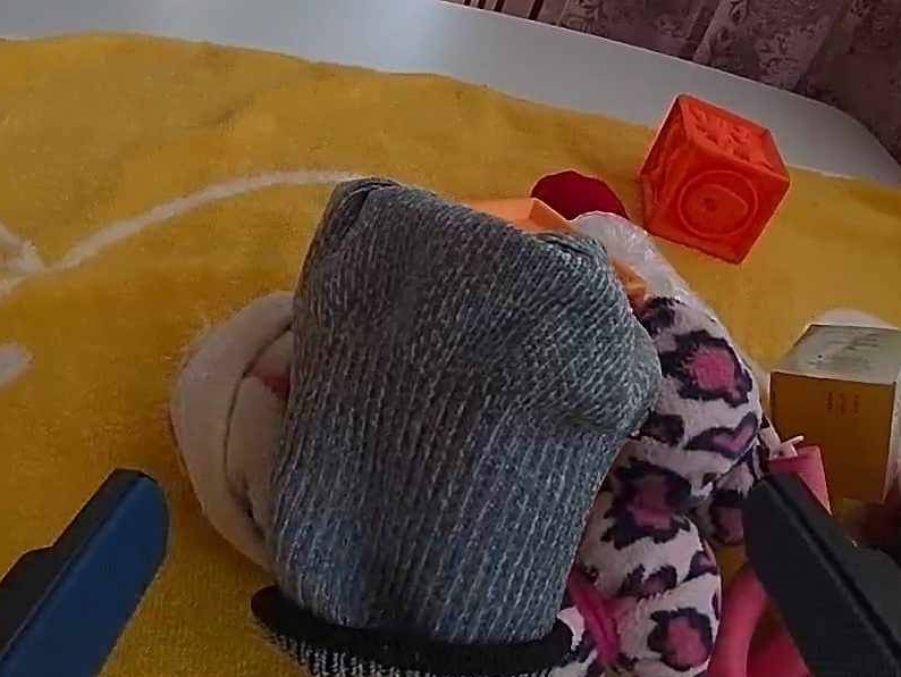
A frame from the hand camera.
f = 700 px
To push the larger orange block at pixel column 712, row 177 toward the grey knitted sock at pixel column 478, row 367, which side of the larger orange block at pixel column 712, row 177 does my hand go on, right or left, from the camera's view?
right
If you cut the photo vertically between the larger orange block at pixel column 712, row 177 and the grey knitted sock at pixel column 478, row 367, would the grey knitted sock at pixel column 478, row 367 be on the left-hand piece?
yes
